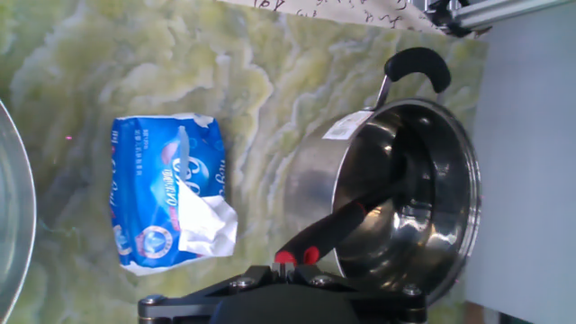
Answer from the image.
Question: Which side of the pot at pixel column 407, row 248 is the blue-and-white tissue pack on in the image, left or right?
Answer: left

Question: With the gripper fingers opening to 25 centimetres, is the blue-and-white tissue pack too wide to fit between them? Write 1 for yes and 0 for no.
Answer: 0

